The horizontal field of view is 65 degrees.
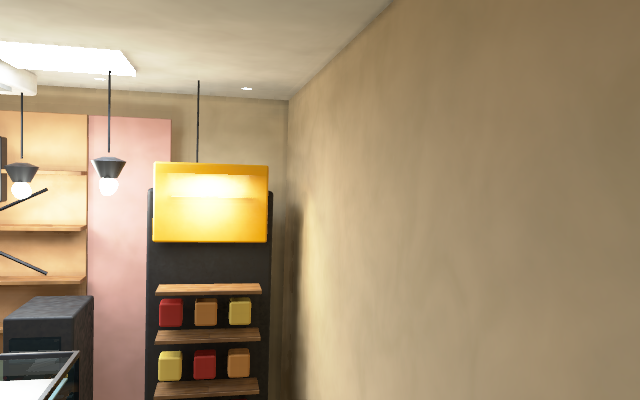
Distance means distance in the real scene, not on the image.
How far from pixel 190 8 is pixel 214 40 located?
54.5 cm

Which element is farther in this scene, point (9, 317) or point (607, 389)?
point (9, 317)

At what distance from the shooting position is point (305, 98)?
409.8 cm

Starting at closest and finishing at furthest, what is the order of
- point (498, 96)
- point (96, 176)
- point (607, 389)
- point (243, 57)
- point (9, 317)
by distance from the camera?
point (607, 389) < point (498, 96) < point (243, 57) < point (9, 317) < point (96, 176)

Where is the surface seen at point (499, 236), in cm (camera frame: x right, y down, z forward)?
(45.5, 9.2, 128.0)

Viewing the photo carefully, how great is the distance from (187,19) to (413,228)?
59.53 inches

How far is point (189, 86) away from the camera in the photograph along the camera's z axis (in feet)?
14.417

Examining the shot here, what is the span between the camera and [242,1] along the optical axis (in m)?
2.159

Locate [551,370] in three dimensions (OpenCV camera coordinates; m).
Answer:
(0.492, 0.363, 1.074)

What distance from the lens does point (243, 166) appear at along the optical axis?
3840mm

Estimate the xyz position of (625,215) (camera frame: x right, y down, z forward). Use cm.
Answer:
(53.8, 2.7, 89.0)

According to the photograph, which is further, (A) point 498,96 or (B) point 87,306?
(B) point 87,306

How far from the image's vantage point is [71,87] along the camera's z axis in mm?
4628

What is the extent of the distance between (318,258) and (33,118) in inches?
110.13

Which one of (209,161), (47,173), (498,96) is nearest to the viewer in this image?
(498,96)

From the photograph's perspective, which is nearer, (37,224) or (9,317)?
(9,317)

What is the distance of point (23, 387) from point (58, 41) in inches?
75.49

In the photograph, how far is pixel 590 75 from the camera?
980 millimetres

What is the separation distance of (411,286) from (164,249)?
8.153ft

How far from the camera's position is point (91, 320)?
4048mm

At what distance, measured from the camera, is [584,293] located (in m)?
0.984

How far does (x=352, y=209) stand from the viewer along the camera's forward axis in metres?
2.641

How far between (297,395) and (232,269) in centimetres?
121.1
